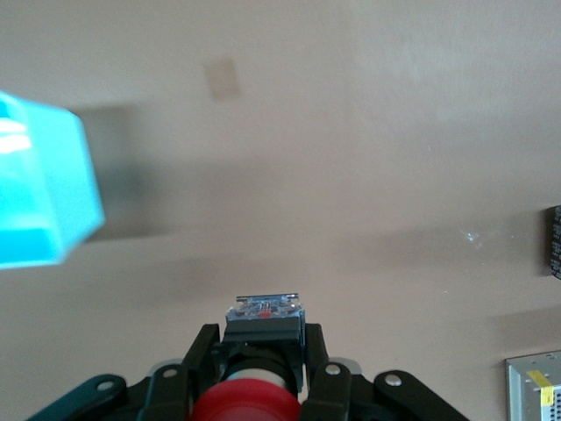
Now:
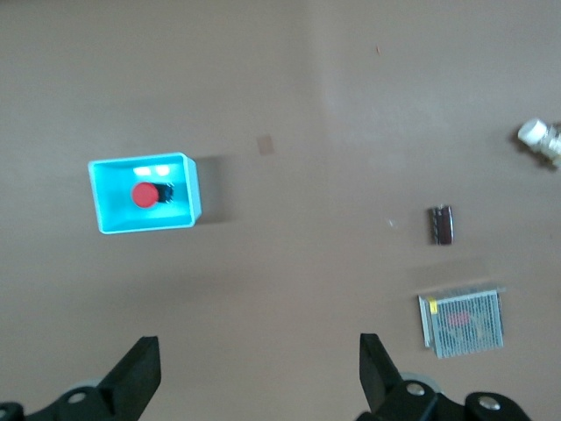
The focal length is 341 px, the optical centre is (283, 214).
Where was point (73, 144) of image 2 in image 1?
out of view
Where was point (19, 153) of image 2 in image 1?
out of view
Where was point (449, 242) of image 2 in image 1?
out of view
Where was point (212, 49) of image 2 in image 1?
out of view
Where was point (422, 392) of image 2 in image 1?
on the gripper
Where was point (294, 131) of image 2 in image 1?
[284, 47]
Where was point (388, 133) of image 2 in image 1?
[483, 53]
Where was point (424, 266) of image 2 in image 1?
[524, 312]
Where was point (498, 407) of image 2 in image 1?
on the gripper
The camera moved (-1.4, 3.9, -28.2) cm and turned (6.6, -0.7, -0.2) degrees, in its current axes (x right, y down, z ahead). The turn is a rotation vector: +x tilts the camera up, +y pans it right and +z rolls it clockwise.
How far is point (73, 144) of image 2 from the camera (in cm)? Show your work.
In image 1: out of view, so can't triangulate
Depth ≈ 56.2 cm
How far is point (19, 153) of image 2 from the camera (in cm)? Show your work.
In image 1: out of view, so can't triangulate
Depth ≈ 56.5 cm
